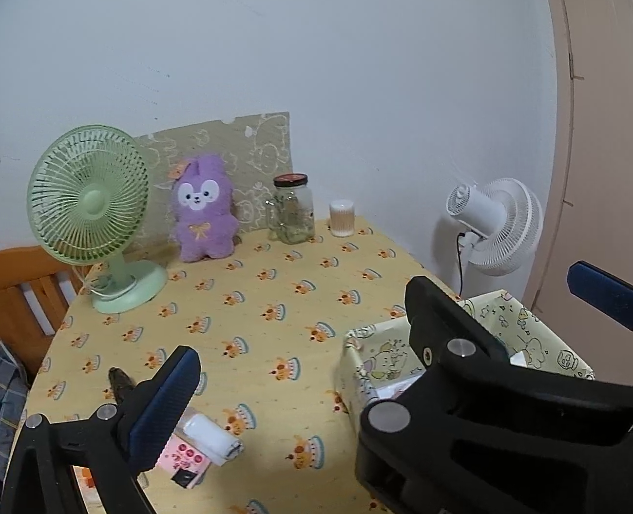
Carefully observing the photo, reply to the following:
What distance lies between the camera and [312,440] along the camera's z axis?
0.255 meters

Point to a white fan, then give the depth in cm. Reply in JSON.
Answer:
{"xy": [497, 226], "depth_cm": 70.4}

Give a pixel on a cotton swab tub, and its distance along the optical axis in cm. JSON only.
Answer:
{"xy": [341, 217], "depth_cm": 65.4}

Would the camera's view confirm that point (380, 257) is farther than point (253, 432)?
Yes

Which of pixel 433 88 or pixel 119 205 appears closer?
pixel 119 205

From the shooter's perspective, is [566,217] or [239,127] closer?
[239,127]

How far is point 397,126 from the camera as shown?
2.363ft

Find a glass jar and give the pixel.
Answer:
[293, 211]

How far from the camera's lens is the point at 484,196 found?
0.691 metres

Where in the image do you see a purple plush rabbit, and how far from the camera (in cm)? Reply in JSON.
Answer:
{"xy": [203, 211], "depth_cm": 57.4}

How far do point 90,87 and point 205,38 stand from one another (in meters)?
0.286

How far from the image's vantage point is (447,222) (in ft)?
2.971

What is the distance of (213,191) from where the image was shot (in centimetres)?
58.4

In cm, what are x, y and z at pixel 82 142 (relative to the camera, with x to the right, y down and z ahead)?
(-33.2, -16.6, 30.6)

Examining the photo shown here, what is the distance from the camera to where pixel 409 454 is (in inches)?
1.74

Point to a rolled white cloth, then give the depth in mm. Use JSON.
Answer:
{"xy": [212, 434], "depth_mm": 244}

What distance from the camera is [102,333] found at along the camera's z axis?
398 millimetres

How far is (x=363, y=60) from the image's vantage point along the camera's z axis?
61.7 cm

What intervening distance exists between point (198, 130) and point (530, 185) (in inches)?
46.49

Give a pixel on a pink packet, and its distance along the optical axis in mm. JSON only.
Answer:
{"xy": [183, 457], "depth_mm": 224}

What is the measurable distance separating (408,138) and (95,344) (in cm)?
84.8

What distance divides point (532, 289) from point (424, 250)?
0.710 meters

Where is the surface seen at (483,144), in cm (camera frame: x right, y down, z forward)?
(53.8, -36.7, 81.7)
